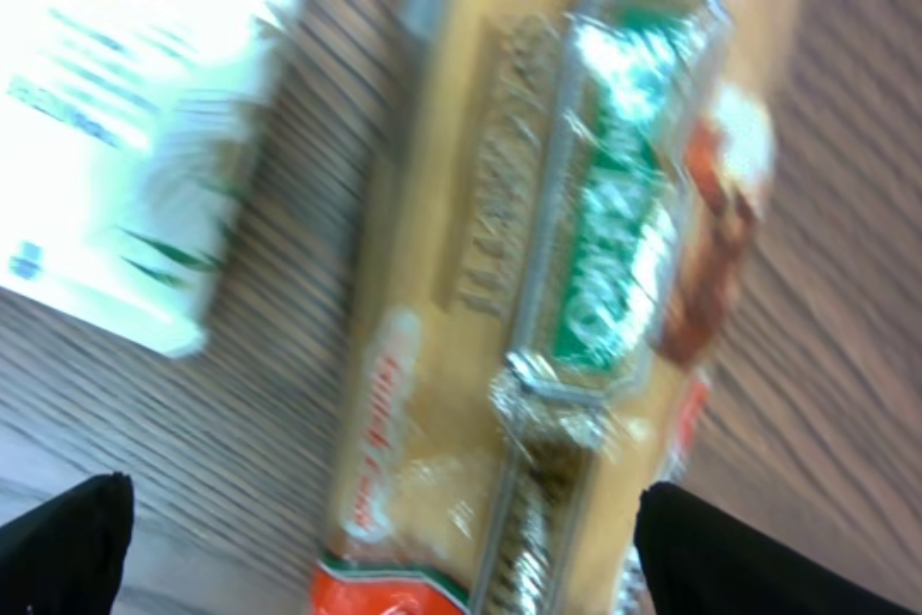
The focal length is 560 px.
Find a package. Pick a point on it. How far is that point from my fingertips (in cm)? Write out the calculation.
Where the fingertips would meet: pixel (384, 508), depth ~ 9.5 cm
Package: pixel (571, 181), depth ~ 10.0 cm
Ahead = object depth - fingertip depth = 10.0 - 9.5 = 0.5 cm
Right of the fingertips ~ 3.4 cm
Down from the fingertips ~ -5.7 cm
Distance = sqrt(ahead**2 + right**2 + down**2) = sqrt(0.5**2 + 3.4**2 + (-5.7)**2) = 6.7 cm
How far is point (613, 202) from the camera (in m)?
0.100
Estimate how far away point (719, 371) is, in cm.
16.3
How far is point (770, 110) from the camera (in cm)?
14.9
